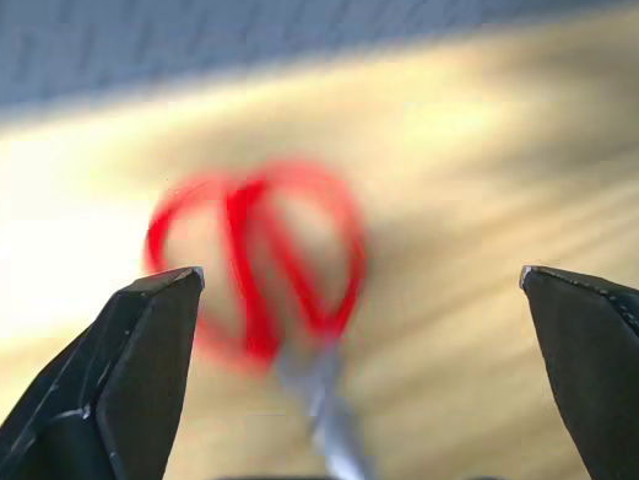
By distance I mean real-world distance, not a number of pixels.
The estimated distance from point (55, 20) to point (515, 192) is 8.8 in.
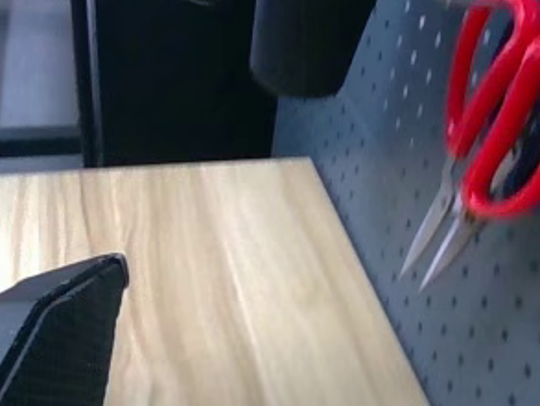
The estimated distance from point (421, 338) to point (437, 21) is 7.8 in.
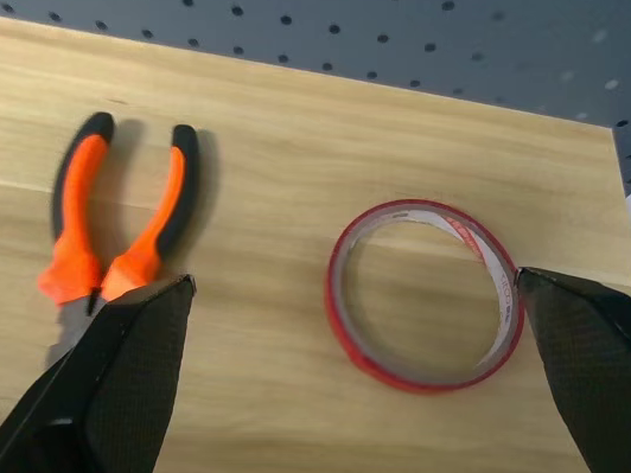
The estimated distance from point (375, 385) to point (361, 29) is 6.7 in.
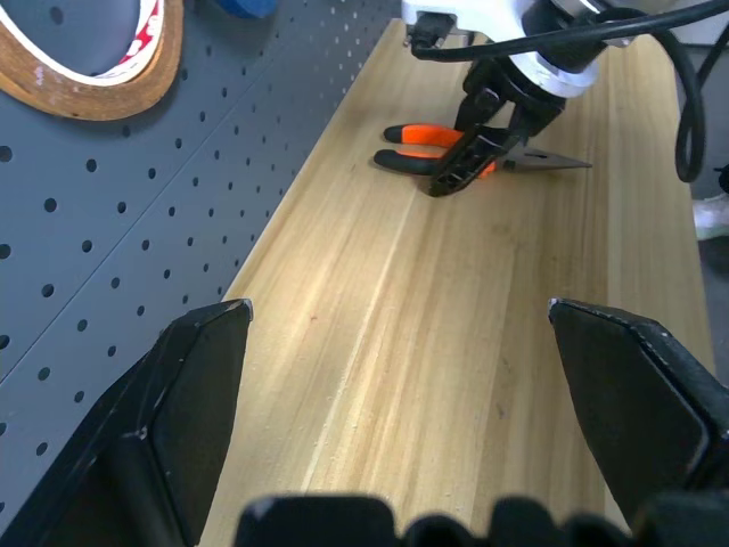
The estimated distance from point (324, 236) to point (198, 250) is 3.6 in.
